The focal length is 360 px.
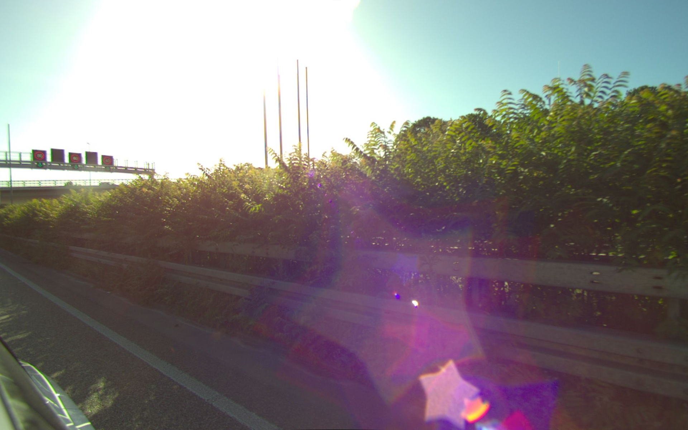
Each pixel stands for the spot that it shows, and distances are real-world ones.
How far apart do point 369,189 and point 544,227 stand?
1.79 metres

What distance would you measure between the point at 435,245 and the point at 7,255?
22270 millimetres

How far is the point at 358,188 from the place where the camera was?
4.10 m

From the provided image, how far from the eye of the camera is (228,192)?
20.0 ft

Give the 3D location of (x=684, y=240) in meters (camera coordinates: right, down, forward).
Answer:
(2.14, 0.16, 2.21)

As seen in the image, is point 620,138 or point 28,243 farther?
point 28,243

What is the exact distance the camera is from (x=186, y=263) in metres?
8.17

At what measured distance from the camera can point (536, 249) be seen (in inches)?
111

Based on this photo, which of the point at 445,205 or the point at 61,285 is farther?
the point at 61,285

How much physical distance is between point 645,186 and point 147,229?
7.96 m

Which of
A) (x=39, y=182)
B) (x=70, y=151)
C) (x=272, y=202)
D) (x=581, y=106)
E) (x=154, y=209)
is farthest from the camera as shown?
(x=39, y=182)

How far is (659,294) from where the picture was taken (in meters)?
2.26

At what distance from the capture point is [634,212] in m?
2.46

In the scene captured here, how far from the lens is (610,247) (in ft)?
8.66

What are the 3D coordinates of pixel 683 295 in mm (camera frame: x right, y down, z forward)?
(2123, 487, 2202)

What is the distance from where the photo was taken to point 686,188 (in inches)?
93.3

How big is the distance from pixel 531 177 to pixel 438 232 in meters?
0.88

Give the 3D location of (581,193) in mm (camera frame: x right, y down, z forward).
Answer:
(1869, -150, 2758)

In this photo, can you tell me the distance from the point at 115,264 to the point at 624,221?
331 inches

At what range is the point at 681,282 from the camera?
2.17 m

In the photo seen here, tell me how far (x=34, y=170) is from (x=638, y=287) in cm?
5650

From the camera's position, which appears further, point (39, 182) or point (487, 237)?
point (39, 182)

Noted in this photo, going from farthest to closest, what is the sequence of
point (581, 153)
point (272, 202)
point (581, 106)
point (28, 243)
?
1. point (28, 243)
2. point (272, 202)
3. point (581, 106)
4. point (581, 153)
